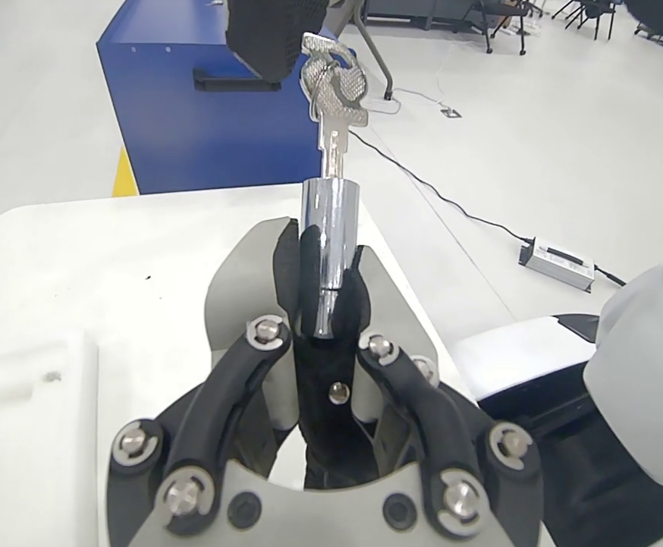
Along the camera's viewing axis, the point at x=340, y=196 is 0.1 m out.
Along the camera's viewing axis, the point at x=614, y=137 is 2.5 m out.
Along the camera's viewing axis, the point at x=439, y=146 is 2.1 m out.
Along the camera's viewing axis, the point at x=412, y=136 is 2.2 m out.
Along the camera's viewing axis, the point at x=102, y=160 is 1.6 m out.
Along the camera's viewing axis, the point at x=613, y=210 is 1.9 m out.
